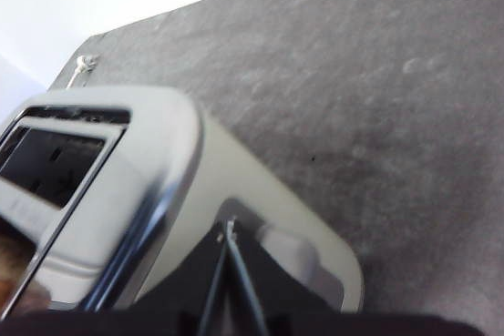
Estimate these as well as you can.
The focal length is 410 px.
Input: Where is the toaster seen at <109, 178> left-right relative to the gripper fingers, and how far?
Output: left by 0.049 m
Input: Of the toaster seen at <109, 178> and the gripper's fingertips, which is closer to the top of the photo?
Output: the toaster seen at <109, 178>
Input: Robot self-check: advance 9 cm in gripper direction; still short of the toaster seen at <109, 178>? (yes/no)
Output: no
